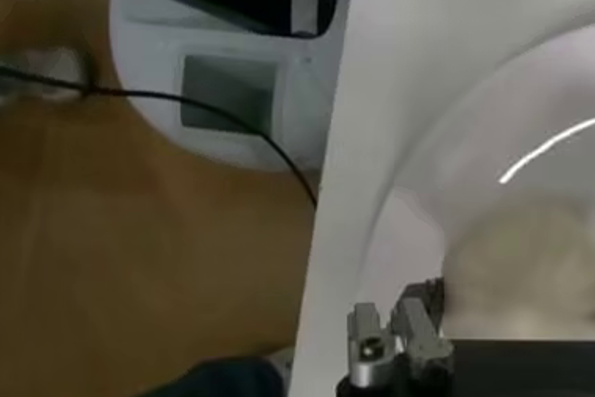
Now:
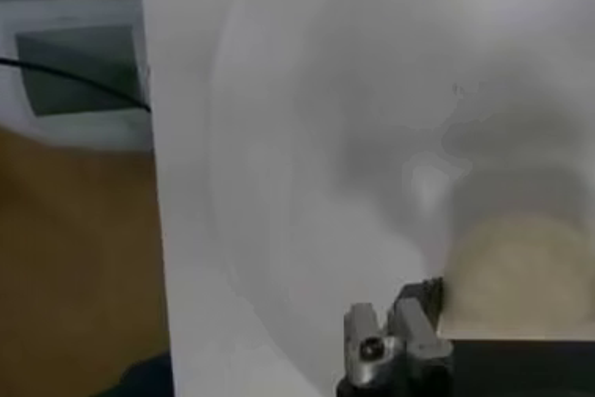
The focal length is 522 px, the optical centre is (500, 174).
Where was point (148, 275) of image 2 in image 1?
[231, 278]
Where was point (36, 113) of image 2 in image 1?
[183, 123]
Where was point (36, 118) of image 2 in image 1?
[182, 127]
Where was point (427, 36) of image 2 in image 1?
[570, 208]
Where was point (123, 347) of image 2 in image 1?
[193, 339]
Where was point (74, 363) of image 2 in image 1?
[150, 342]
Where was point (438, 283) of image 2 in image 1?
on the gripper
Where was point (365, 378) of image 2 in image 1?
on the gripper
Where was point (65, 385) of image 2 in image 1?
[138, 360]
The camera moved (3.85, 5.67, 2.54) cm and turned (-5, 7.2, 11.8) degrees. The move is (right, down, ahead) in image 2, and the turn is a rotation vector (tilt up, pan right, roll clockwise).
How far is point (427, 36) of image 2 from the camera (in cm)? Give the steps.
Same point in image 1: (570, 208)
Lens distortion: small
Without the rotation = (570, 208) rotated by (5, -7.2, -11.8) degrees = (505, 154)
Parallax in y = 154 − 36 = 118 px
Pixels from centre = 154 − 174 = -20 px
Depth = (focal length × move down − pixels from centre × move ahead) / parallax = (522 × 5.67 − (-20) × 2.54) / 118 = (2959.74 − (-50.8)) / 118 = 3010.54 / 118 = 25.5 cm
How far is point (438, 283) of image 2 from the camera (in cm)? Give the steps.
Same point in image 1: it moves with the camera, so can't triangulate
Depth ≈ 23.3 cm
